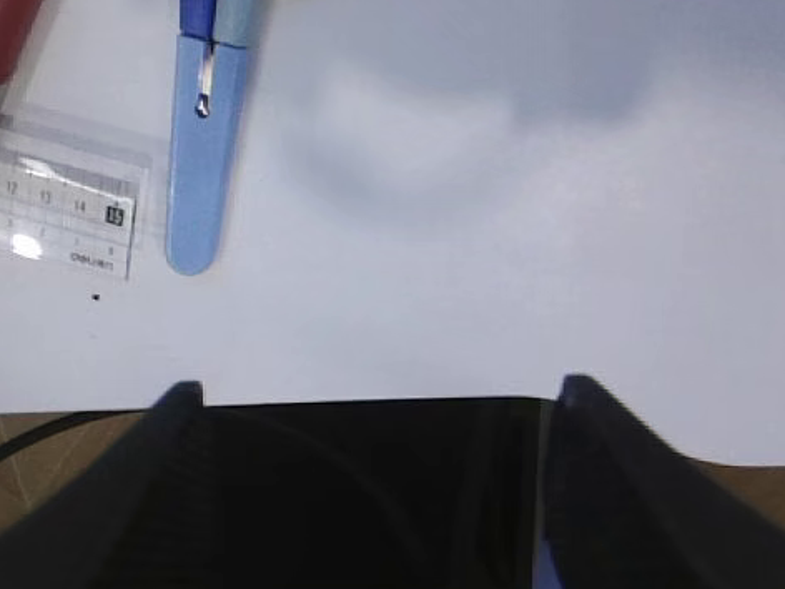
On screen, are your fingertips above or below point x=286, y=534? Above
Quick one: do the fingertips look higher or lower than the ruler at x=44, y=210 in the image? Lower
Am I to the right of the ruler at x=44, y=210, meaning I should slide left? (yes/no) Yes
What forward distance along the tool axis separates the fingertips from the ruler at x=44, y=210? 4.6 in
